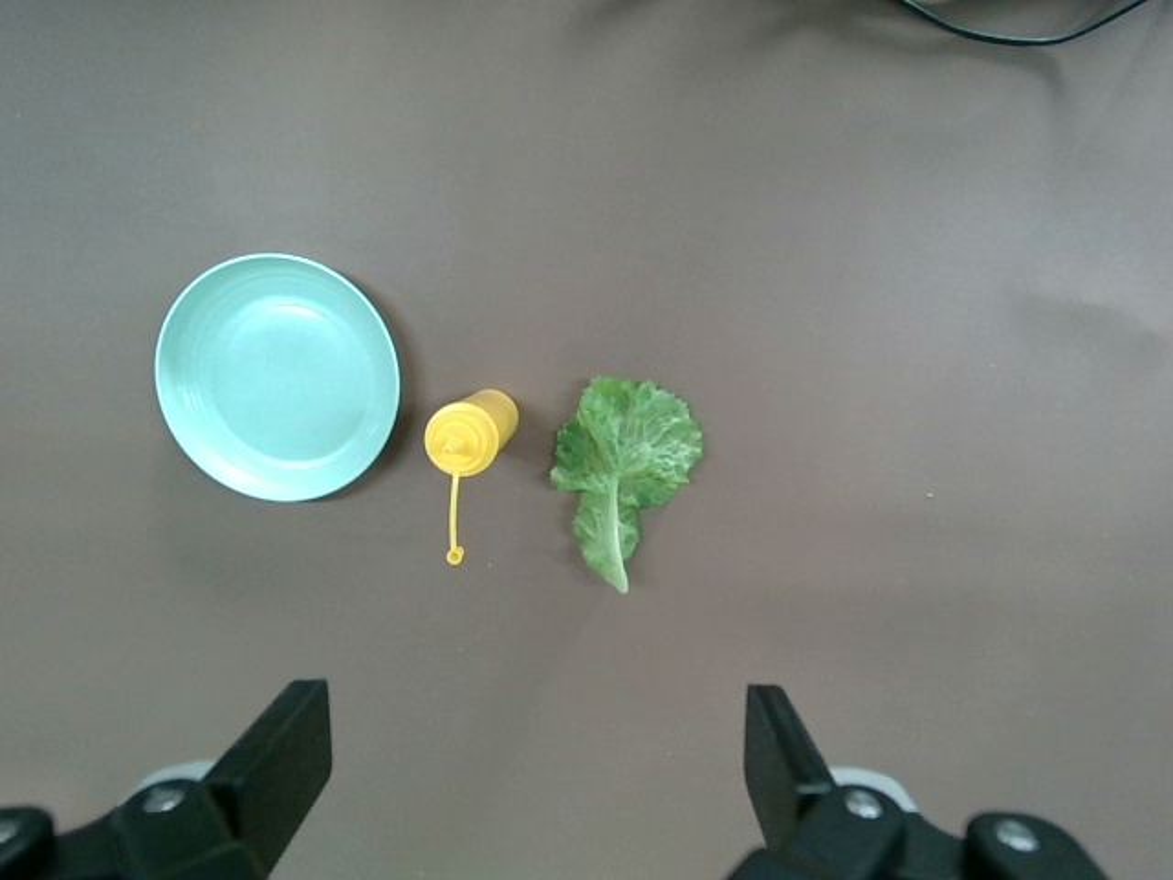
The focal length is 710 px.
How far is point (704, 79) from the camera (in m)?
0.550
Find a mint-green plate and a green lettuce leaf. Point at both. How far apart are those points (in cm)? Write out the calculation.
Mint-green plate: at (275, 356), depth ~ 58.8 cm
Green lettuce leaf: at (629, 448), depth ~ 57.8 cm
Offset across the image ~ 30.3 cm
Depth offset = 58.8 - 57.8 = 1.0 cm
Distance = sqrt(offset across the image**2 + depth offset**2) = sqrt(30.3**2 + 1.0**2) = 30.3 cm
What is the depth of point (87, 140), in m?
0.566
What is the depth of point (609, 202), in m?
0.566
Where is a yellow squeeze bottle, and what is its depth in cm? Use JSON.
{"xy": [470, 429], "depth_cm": 44.8}
